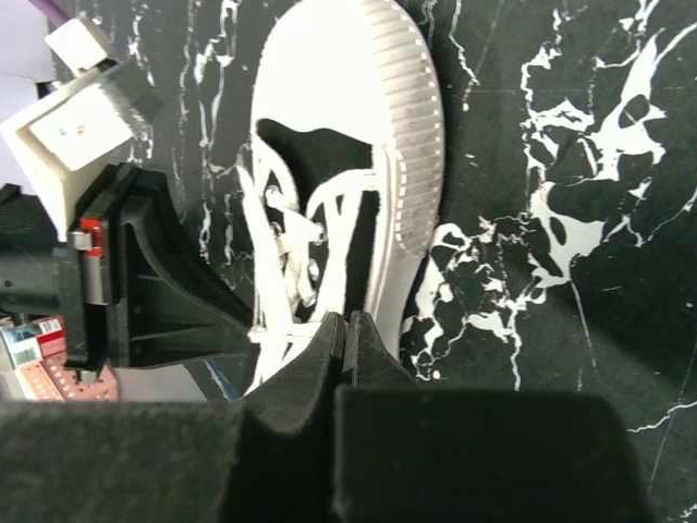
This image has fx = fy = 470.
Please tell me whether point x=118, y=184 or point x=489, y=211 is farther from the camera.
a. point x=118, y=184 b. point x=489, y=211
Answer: a.
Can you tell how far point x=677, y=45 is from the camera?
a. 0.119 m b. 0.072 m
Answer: a.
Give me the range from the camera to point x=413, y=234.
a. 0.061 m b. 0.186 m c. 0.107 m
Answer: b.
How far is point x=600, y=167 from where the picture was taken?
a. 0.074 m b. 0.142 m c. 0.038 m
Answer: b.
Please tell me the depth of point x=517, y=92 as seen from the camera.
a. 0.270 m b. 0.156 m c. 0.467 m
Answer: b.
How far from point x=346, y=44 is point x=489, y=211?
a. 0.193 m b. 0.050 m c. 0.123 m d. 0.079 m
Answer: d.
